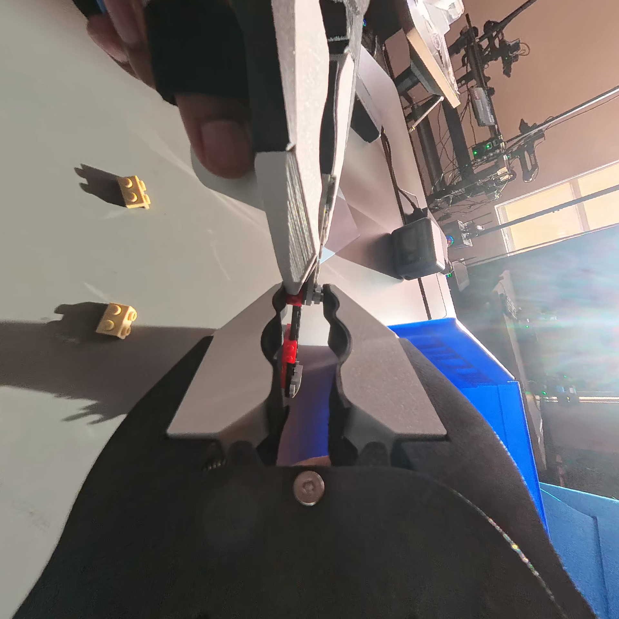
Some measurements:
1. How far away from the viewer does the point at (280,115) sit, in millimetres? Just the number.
76
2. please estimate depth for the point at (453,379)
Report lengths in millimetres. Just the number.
373
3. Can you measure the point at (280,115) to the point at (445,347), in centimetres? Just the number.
25.2
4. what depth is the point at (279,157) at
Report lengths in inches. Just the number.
3.3
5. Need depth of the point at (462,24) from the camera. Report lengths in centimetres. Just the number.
279.1
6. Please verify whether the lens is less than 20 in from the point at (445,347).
Yes.
